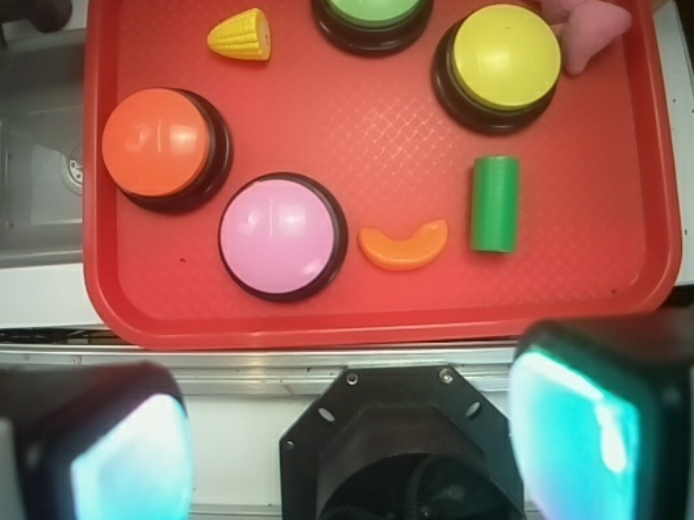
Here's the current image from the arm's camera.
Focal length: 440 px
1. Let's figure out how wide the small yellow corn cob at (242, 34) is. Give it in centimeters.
About 3.0cm across.
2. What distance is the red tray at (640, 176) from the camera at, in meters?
The red tray at (640, 176) sits about 0.297m away.
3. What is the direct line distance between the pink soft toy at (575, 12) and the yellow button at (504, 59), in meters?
Somewhere around 0.070m.
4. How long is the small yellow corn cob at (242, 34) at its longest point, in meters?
Roughly 0.042m at its longest.
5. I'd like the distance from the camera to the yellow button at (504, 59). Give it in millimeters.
The yellow button at (504, 59) sits about 267mm away.
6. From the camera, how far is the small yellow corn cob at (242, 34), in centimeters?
Looks like 28.8cm.
